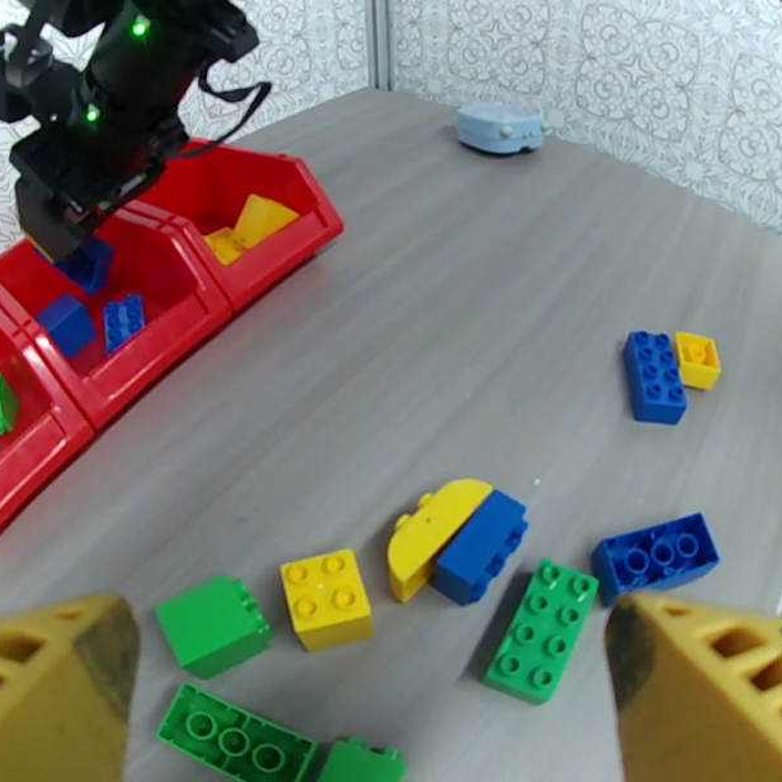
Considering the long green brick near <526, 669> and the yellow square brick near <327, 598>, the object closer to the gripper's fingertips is the yellow square brick.
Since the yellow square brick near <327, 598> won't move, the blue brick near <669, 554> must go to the left in the image to meet it.
